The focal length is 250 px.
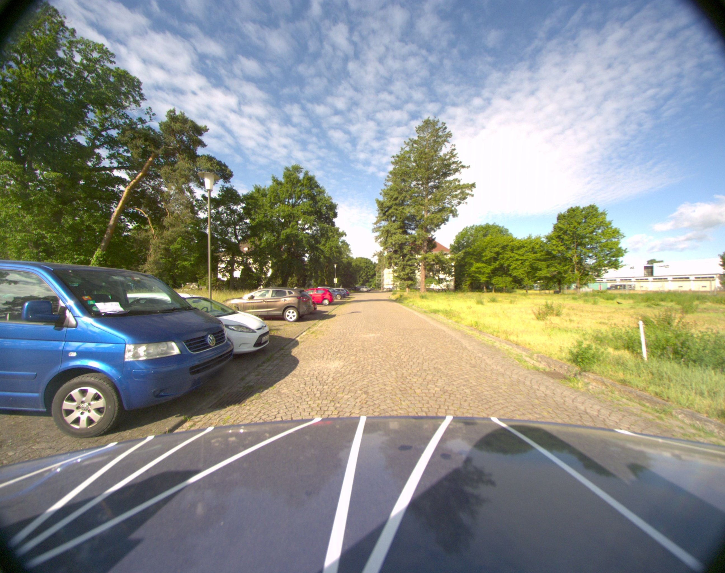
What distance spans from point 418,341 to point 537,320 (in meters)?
6.69

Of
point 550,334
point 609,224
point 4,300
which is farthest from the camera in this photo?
point 609,224

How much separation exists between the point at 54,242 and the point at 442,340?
121 feet

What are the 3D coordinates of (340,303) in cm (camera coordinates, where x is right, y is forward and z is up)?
(-227, 2473, -141)

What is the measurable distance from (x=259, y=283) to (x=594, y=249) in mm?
67208

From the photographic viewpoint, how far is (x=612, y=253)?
28314 millimetres

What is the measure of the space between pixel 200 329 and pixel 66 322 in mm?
1459

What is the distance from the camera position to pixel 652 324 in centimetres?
834

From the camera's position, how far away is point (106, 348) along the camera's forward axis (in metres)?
2.70

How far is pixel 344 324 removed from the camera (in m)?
11.3

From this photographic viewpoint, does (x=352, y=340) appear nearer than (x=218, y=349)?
No

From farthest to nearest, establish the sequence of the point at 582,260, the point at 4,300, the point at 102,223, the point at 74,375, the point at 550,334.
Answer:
the point at 582,260, the point at 102,223, the point at 550,334, the point at 4,300, the point at 74,375

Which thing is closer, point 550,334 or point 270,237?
point 550,334

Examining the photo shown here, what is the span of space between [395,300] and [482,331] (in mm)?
22345

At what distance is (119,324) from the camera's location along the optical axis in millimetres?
3057

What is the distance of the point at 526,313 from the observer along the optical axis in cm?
1464

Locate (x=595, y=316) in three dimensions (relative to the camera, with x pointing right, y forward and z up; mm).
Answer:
(11859, 13067, -1371)

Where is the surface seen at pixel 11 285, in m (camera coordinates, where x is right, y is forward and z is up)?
(-3.84, 2.78, 0.04)

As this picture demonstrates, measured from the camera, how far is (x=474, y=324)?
33.8 feet

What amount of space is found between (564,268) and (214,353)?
38.8m

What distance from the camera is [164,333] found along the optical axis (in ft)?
11.0

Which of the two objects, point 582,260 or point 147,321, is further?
point 582,260

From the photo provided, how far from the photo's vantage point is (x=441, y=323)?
39.6ft
